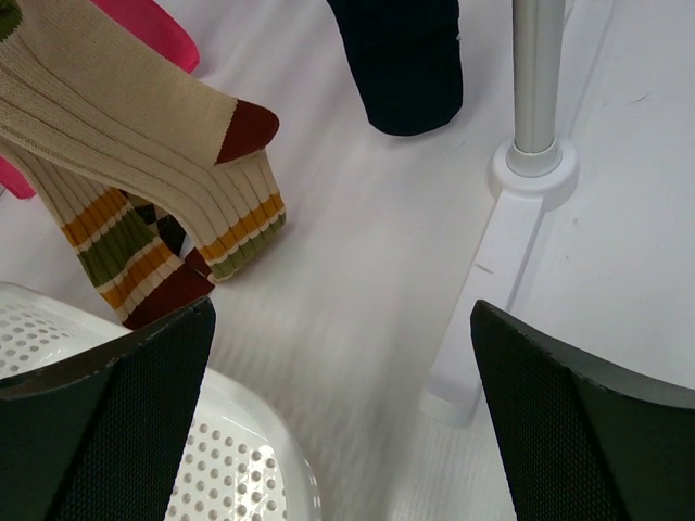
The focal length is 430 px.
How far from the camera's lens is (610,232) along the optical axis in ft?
0.911

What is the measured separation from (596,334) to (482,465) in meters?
0.103

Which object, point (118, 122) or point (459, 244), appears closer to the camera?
point (118, 122)

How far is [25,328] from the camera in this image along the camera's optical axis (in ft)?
1.127

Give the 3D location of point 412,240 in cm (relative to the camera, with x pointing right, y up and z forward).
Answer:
(4.7, 1.5, 32.2)

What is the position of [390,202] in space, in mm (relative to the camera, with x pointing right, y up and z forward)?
(33, 47, 344)

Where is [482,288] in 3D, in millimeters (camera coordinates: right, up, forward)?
(84, -18, 268)

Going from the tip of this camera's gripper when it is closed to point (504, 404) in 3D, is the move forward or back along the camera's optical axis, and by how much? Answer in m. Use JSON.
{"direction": "back", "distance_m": 0.030}

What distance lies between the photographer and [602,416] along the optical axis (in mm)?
73

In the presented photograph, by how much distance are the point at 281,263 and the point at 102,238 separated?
0.447 feet

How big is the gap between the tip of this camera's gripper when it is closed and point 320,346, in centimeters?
16.3

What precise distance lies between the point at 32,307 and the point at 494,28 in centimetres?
45.5

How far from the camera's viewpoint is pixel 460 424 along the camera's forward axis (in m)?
0.252

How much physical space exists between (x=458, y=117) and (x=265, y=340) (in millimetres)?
244

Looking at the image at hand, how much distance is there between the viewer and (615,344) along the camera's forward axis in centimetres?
24.8

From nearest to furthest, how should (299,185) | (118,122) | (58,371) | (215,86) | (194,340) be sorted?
(58,371)
(194,340)
(118,122)
(299,185)
(215,86)

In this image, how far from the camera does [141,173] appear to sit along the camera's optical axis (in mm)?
213

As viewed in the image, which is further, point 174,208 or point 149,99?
point 174,208

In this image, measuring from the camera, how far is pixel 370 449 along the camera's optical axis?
263mm

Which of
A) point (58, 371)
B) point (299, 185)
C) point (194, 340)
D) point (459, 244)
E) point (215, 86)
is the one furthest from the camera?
point (215, 86)

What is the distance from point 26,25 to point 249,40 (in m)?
0.410

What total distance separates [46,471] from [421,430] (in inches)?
8.82

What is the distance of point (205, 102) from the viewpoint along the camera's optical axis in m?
0.225

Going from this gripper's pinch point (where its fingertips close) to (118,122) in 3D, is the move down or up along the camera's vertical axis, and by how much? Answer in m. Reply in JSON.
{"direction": "up", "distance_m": 0.082}

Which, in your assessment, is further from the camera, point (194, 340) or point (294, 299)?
point (294, 299)

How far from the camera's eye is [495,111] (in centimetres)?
35.3

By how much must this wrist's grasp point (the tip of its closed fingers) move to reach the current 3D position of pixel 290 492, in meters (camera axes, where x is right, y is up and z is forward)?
(-0.023, -0.084, 0.037)
